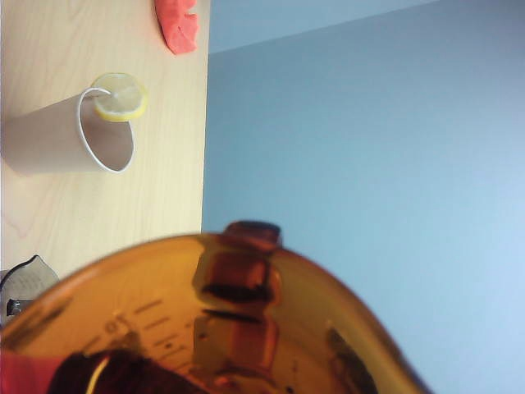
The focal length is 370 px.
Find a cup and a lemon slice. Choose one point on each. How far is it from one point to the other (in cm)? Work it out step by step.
Cup: at (62, 137), depth ~ 30.4 cm
Lemon slice: at (126, 103), depth ~ 34.3 cm
Difference across the image ~ 5.3 cm
Depth difference = 34.3 - 30.4 = 3.9 cm
Straight-line distance = sqrt(difference across the image**2 + depth difference**2) = sqrt(5.3**2 + 3.9**2) = 6.6 cm
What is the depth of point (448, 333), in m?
1.514
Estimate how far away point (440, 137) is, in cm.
184.2
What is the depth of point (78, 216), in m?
0.411
